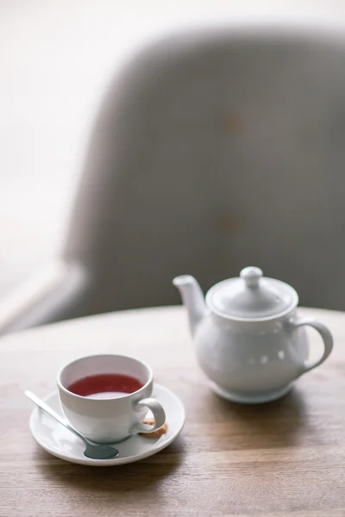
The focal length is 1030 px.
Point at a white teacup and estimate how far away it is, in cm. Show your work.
Pixel: (109, 407)
Edges: (58, 383), (165, 417)
Apparent size = sqrt((165 - 58)**2 + (417 - 383)**2) = 112 px
Real size ~ 11.5 cm
Distance = focal length * real size / apparent size = 1030 * 11.5 / 112 = 105.8 cm
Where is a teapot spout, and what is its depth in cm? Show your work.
Pixel: (191, 299)
Edges: (185, 275), (193, 334)
Apparent size = sqrt((193 - 185)**2 + (334 - 275)**2) = 60 px
Real size ~ 7.2 cm
Distance = focal length * real size / apparent size = 1030 * 7.2 / 60 = 123.6 cm
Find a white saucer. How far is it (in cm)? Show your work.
Pixel: (127, 447)
Edges: (35, 439), (182, 426)
Apparent size = sqrt((182 - 35)**2 + (439 - 426)**2) = 148 px
Real size ~ 15.5 cm
Distance = focal length * real size / apparent size = 1030 * 15.5 / 148 = 107.9 cm
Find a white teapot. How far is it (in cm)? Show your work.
Pixel: (249, 336)
Edges: (180, 276), (296, 377)
Apparent size = sqrt((296 - 180)**2 + (377 - 276)**2) = 154 px
Real size ~ 17.4 cm
Distance = focal length * real size / apparent size = 1030 * 17.4 / 154 = 116.4 cm
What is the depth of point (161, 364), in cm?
128.4
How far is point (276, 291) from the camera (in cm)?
118.4
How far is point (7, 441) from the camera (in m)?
1.102
